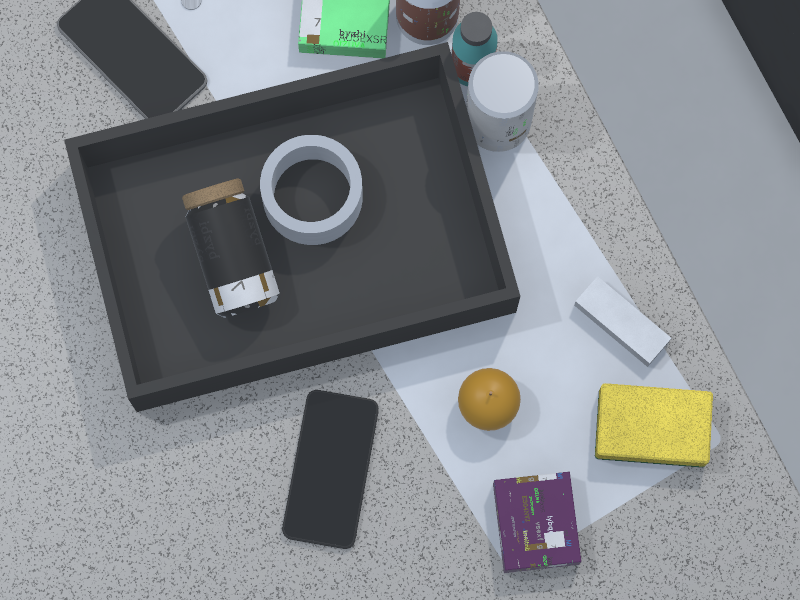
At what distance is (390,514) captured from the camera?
219.8cm

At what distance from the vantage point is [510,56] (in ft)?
7.113

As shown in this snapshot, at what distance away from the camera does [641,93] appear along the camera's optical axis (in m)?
2.976

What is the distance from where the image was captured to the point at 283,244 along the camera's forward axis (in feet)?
7.385

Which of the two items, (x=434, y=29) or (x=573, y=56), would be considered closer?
(x=434, y=29)

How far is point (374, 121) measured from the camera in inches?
89.68

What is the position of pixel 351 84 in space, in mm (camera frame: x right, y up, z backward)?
(-47, 209, -2233)

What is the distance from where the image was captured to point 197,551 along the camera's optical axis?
2.190m

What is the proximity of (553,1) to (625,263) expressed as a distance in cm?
83.0

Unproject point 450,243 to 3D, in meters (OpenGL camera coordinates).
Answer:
(0.049, 0.055, -2.252)

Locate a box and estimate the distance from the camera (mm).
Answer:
[536,522], 2168 mm

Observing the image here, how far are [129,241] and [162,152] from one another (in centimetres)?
9.5

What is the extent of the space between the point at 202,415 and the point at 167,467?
0.060 metres

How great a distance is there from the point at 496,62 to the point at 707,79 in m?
0.872

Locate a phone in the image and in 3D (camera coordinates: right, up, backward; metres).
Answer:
[133,55], at (-0.265, 0.243, -2.286)

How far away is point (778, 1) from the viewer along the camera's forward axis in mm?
2784

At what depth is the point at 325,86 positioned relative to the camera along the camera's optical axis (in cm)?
221.8

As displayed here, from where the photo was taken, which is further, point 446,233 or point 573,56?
point 573,56
